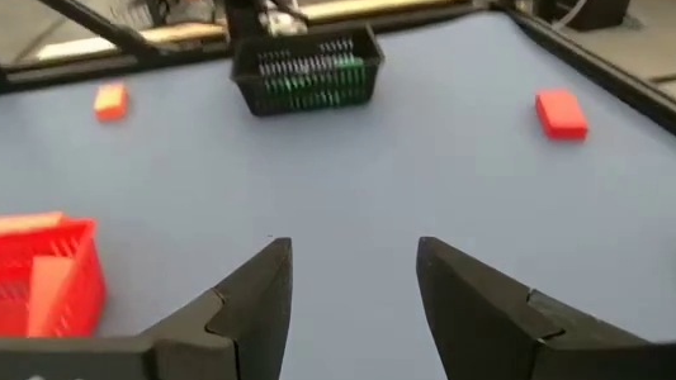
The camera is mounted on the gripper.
Which is nearer to the camera, would you say: the surface at (528, 139) or the surface at (615, 15)?
a. the surface at (528, 139)
b. the surface at (615, 15)
Answer: a
Checking: how far is the surface at (632, 57) from my camera right now?
a. 9.0 inches
b. 19.2 inches
c. 87.4 inches
d. 41.0 inches
Answer: c
The surface at (402, 210) vs the surface at (433, 303): is the first one nearer the camera?
a. No
b. Yes
Answer: a
Estimate how far from the lens the surface at (61, 186) is.
a. 24.4 inches
b. 14.0 inches
Answer: b
What is the depth value of the surface at (388, 160)?
a. 21.9 inches
b. 13.9 inches
c. 34.4 inches
Answer: b
Compute the norm of the vector from the surface at (402, 210) to the surface at (528, 139).
a. 25.3 inches
b. 9.2 inches
c. 5.5 inches
d. 15.2 inches
Answer: c
